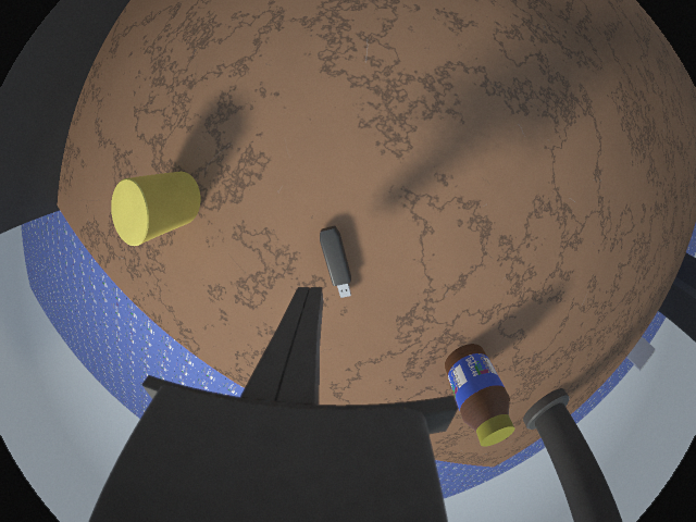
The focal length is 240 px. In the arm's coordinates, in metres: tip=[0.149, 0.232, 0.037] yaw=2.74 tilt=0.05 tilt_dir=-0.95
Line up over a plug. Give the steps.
Plug: at (336, 259)
Going straight down, the gripper lands at: (323, 260)
Offset right in the image: about 0.012 m
Offset up in the image: about 0.006 m
Image right, in the arm's axes = (cos(yaw), sin(yaw)) = (cos(2.74), sin(2.74)) = (-0.920, 0.391)
Image up, in the arm's axes = (-sin(yaw), cos(yaw)) = (-0.391, -0.920)
Move = offset right * image right + offset up * image up = 0.012 * (-0.920, 0.391) + 0.006 * (-0.391, -0.920) = (-0.013, -0.001) m
Goal = tip + move = (0.149, 0.232) + (-0.013, -0.001) = (0.136, 0.231) m
Length of the move = sqrt((-0.013)^2 + (-0.001)^2) = 0.013 m
Lined up already (within 0.02 m)? 0.013 < 0.02, so yes
